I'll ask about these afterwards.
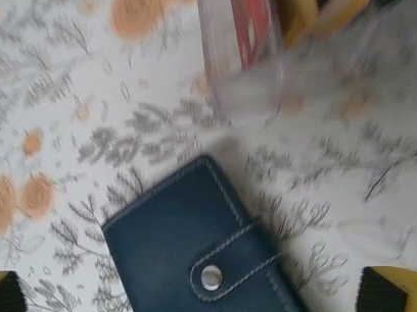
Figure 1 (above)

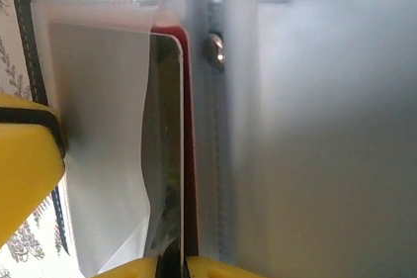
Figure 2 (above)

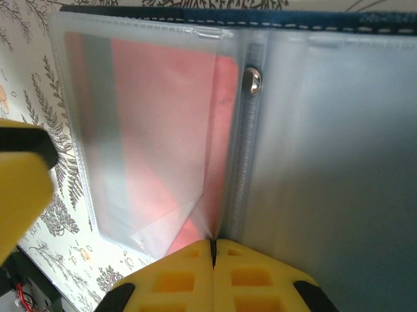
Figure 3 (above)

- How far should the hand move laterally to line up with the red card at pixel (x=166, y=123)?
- Looks like 14 mm to the left.
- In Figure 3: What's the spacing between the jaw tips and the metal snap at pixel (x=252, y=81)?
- About 63 mm.
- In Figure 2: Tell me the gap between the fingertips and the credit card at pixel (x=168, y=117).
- The gap is 38 mm.
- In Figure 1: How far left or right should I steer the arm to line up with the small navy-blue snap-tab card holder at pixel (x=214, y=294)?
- Roughly 11 mm to the right.
